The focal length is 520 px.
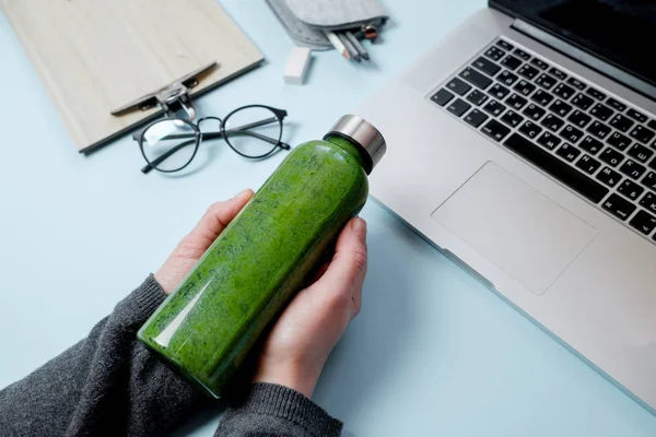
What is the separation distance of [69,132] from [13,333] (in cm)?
24

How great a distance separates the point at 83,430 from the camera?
43cm

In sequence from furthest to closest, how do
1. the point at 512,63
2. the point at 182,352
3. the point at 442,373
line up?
the point at 512,63, the point at 442,373, the point at 182,352

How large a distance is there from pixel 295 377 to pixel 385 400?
0.09 m

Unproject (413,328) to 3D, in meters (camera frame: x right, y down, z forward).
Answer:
(0.08, 0.10, 0.49)

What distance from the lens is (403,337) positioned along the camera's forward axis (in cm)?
49

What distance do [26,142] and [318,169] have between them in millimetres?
444

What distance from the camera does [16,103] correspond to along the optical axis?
69 centimetres

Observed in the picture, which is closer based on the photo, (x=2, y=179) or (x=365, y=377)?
(x=365, y=377)

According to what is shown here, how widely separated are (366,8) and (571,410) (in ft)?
1.73

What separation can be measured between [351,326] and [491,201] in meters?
0.19

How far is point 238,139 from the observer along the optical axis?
64cm

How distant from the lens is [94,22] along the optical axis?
0.71m

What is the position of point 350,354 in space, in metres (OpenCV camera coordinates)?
(0.02, 0.13, 0.48)

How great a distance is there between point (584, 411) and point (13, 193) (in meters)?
0.65

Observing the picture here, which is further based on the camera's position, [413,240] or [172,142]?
[172,142]

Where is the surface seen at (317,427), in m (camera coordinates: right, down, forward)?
(-0.01, 0.17, 0.42)

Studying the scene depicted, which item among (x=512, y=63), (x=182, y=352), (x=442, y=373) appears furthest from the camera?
(x=512, y=63)

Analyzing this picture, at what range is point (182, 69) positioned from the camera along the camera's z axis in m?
0.66

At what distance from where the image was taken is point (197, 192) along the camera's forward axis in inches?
23.6

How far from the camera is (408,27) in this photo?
2.34 ft

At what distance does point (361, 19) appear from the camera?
68 cm

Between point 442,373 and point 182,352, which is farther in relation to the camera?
point 442,373
